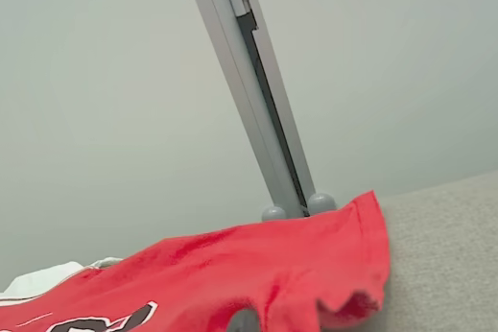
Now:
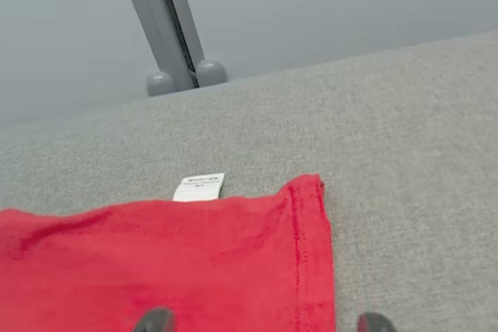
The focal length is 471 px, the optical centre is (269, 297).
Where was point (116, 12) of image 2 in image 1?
[238, 159]
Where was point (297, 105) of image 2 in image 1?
[433, 221]
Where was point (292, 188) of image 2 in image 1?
moved
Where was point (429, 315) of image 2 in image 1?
out of view
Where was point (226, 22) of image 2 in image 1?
[337, 160]
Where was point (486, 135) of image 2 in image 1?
out of view
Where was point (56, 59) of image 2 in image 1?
[183, 201]
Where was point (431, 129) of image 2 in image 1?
out of view
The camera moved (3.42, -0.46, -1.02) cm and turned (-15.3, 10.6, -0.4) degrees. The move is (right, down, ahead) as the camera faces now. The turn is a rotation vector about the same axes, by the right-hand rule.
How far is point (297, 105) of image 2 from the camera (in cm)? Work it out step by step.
Same point in image 1: (433, 221)
Lens distortion: small
Without the rotation = (433, 221) rotated by (15.3, -10.6, 0.4) degrees = (350, 91)
Parallax in x = 350 - 297 = 53 px
Pixels from centre = 350 - 269 = 81 px
Depth = (focal length × move right - pixels from centre × move ahead) / parallax = (471 × 3.42 - 81 × (-1.02)) / 53 = (1610.82 - (-82.62)) / 53 = 1693.44 / 53 = 32.0 cm
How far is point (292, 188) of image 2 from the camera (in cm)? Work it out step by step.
Same point in image 1: it moved, so can't triangulate
Depth ≈ 24.8 cm
